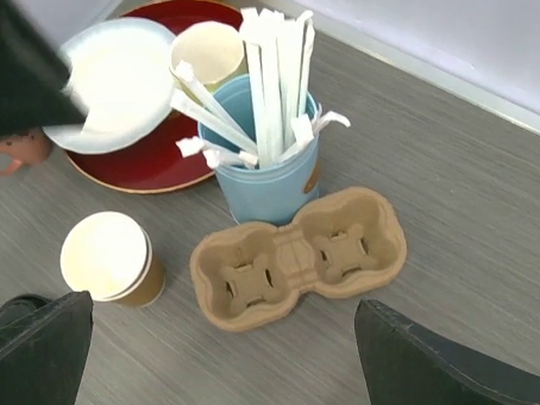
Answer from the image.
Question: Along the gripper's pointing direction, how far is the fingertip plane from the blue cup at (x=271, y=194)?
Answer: 24.3 centimeters.

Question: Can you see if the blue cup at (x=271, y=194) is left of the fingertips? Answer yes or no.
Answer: No.

